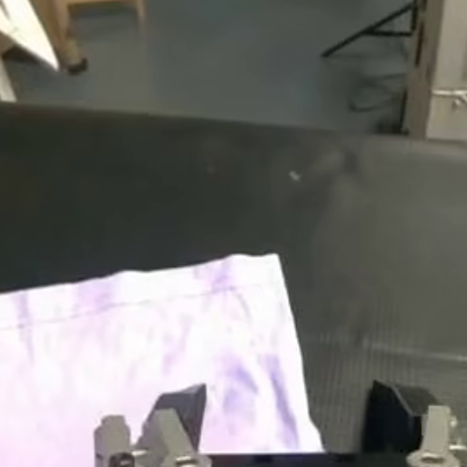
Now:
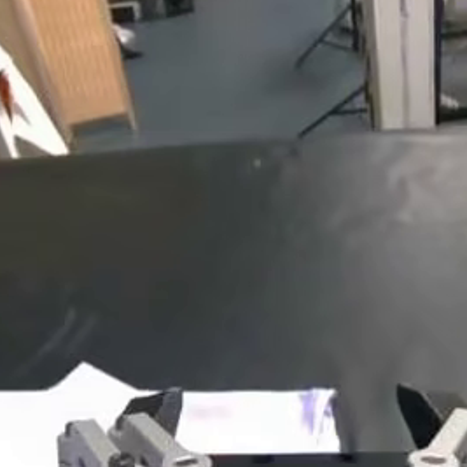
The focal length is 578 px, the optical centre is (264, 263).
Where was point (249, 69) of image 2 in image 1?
out of view
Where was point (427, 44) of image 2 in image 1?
out of view
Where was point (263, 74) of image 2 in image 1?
out of view
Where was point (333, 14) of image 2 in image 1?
out of view
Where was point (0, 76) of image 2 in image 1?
out of view
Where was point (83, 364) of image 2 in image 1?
out of view
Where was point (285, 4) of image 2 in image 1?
out of view
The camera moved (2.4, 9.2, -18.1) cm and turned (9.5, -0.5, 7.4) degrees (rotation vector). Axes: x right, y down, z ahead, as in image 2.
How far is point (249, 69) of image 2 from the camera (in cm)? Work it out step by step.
In image 1: out of view, so can't triangulate
Depth ≈ 323.3 cm
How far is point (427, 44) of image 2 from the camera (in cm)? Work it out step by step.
In image 1: out of view, so can't triangulate
Depth ≈ 113.2 cm
